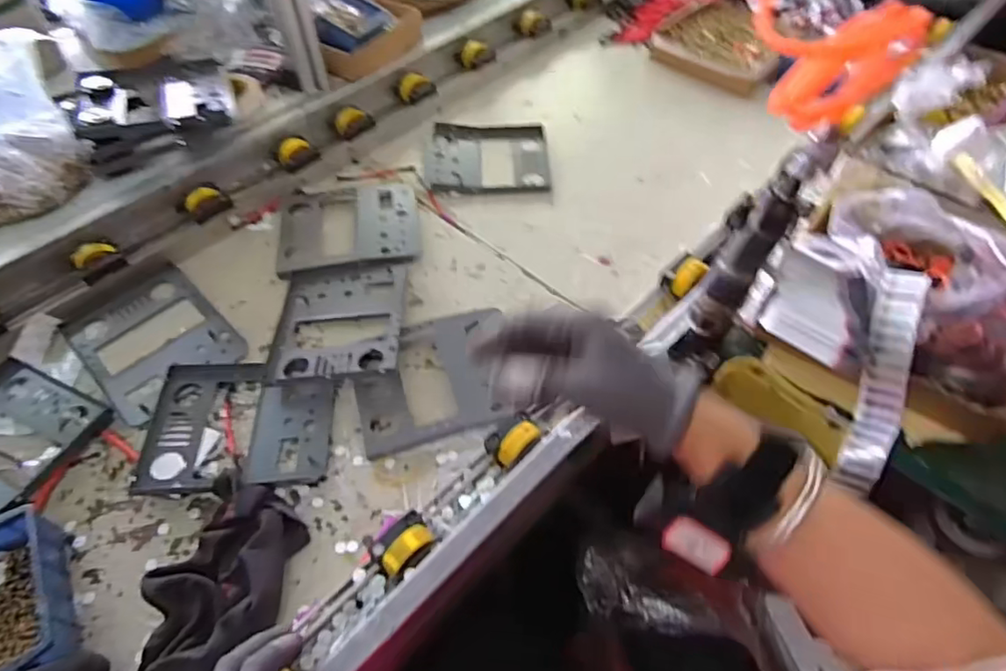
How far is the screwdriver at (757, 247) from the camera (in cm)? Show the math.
Edges: (834, 128), (699, 366)
Actual size parallel to the image plane ≈ 25.4 cm
Apparent size = √((834 − 699)² + (366 − 128)²) = 274 px
Focal length ≈ 590 px
Depth = focal length × actual size / apparent size = 590 × 25.4 / 274 = 54.7 cm
